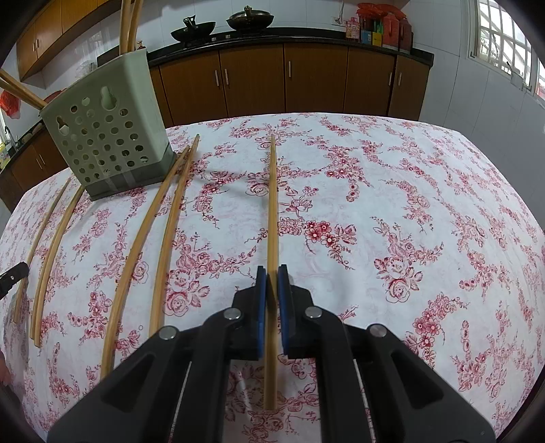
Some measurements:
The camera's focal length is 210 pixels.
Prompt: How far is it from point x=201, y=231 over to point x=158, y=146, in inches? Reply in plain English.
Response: The real-world distance between point x=201, y=231 and point x=158, y=146 is approximately 4.3 inches.

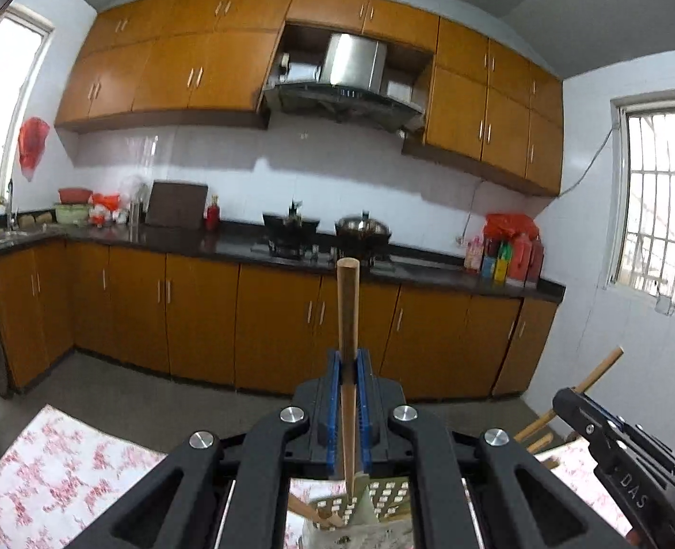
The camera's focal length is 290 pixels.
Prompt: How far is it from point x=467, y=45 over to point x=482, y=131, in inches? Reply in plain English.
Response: The real-world distance between point x=467, y=45 and point x=482, y=131 is approximately 24.2 inches.

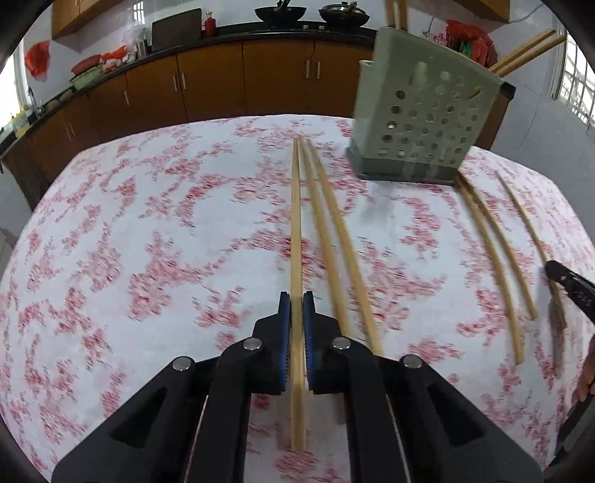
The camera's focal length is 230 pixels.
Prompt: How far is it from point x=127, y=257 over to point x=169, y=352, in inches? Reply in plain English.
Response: The real-world distance between point x=127, y=257 and point x=169, y=352 is approximately 3.3 inches.

